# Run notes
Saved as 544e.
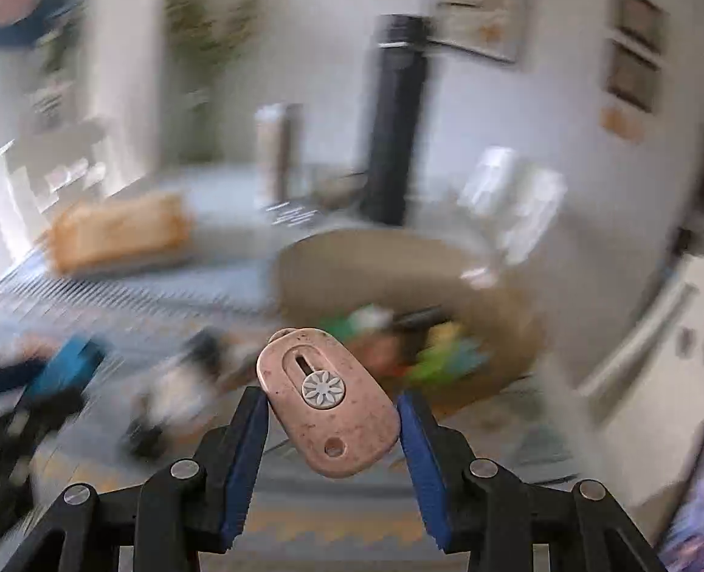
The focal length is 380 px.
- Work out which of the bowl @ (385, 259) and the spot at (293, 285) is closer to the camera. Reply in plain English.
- That's the spot at (293, 285).
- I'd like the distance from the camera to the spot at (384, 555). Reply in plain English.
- Around 19.1cm.
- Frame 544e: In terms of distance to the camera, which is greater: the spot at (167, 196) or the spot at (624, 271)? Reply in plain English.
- That's the spot at (624, 271).
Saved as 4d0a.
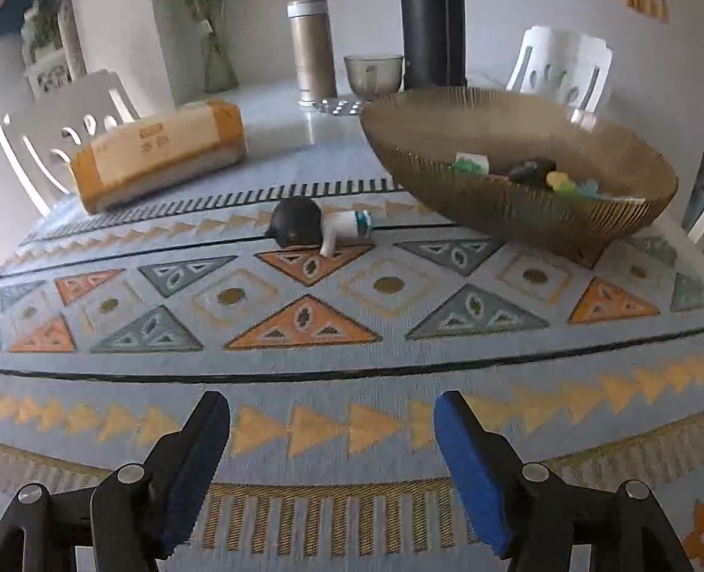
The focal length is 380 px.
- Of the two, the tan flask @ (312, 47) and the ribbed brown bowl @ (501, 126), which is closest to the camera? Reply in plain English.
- Pretty sure it's the ribbed brown bowl.
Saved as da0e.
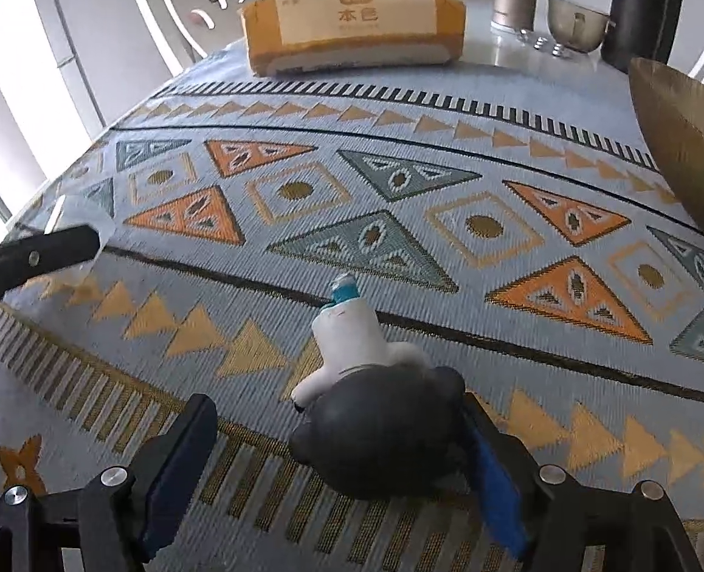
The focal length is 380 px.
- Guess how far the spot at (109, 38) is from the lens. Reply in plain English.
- About 66.2cm.
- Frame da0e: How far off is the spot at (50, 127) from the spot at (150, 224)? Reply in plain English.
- About 99.5cm apart.
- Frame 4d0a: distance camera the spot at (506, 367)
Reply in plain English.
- It's 17.7cm away.
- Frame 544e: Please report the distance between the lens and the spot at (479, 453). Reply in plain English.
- I'd estimate 27.2cm.
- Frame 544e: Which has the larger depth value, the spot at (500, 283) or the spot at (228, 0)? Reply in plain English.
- It would be the spot at (228, 0).
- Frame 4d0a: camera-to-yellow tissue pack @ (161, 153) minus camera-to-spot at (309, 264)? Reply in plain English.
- Looks like 9.1cm.
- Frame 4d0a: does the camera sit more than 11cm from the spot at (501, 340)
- Yes
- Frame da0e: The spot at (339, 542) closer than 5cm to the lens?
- No
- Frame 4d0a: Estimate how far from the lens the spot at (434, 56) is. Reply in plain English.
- About 50.5cm from the camera.
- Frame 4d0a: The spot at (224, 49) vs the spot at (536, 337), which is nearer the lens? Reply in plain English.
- the spot at (536, 337)
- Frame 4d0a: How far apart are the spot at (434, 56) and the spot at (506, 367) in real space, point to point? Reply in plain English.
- 52.4cm or so.
